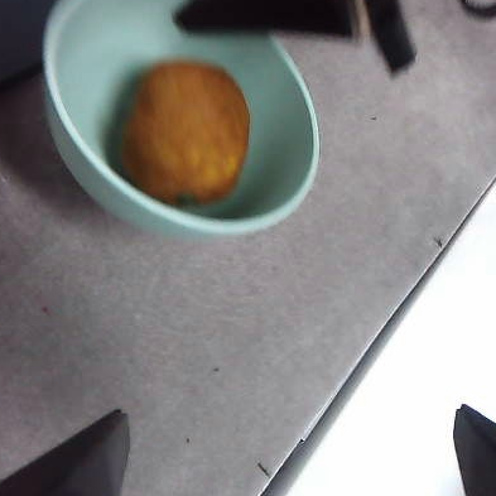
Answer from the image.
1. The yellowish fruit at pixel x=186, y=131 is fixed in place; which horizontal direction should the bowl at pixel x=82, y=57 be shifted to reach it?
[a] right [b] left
a
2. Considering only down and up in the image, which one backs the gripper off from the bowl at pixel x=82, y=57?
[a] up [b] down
b
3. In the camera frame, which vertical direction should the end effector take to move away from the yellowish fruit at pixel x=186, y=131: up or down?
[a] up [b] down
b
